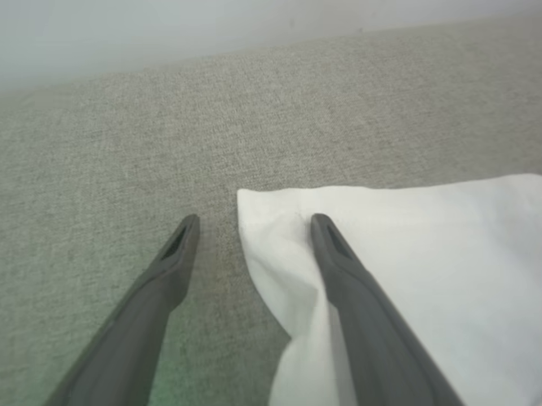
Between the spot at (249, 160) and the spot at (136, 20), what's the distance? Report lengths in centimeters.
Close to 23.2 centimeters.
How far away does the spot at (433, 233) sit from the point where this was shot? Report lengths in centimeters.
Roughly 11.8 centimeters from the viewpoint.
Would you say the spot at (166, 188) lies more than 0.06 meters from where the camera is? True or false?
True
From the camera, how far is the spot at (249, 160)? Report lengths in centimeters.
I'd say 12.5 centimeters.
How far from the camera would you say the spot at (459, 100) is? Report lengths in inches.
6.3 inches.
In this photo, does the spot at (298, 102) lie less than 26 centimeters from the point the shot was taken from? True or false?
True
